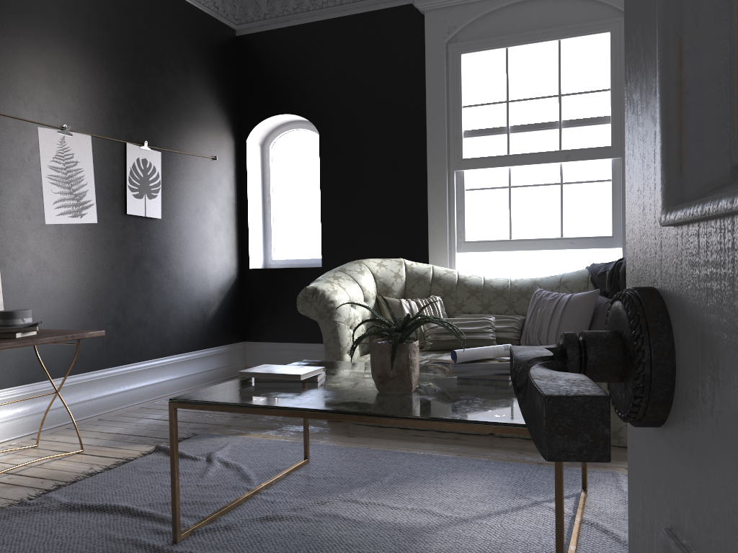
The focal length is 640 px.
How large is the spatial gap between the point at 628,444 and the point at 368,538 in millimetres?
2228

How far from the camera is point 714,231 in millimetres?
273

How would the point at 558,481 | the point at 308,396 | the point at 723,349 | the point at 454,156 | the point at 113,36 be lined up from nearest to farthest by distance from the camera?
the point at 723,349
the point at 558,481
the point at 308,396
the point at 113,36
the point at 454,156

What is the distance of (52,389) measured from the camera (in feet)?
14.5

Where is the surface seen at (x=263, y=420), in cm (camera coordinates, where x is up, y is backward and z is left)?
(-92, -448, 74)

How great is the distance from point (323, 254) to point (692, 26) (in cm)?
597

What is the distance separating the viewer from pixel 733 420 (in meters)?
0.26

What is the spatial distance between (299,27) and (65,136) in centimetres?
270

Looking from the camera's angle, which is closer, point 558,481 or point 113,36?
point 558,481

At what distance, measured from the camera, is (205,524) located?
8.56 feet

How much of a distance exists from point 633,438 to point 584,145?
5.23 metres

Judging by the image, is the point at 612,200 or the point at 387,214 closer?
the point at 612,200

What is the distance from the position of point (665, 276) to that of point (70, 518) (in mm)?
2950

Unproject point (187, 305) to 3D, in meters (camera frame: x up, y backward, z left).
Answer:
(-0.15, -5.79, 1.64)

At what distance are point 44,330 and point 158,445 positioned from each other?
100 cm

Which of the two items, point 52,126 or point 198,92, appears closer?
point 52,126

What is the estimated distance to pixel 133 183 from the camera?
5151mm

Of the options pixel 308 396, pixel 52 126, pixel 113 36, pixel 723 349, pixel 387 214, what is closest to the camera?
pixel 723 349

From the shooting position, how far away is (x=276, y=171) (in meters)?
6.80

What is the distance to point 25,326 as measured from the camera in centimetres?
344

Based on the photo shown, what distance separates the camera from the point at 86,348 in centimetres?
471

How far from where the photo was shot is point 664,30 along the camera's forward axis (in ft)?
1.05

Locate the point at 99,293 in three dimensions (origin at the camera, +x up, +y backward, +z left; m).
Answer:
(-0.03, -4.83, 2.04)
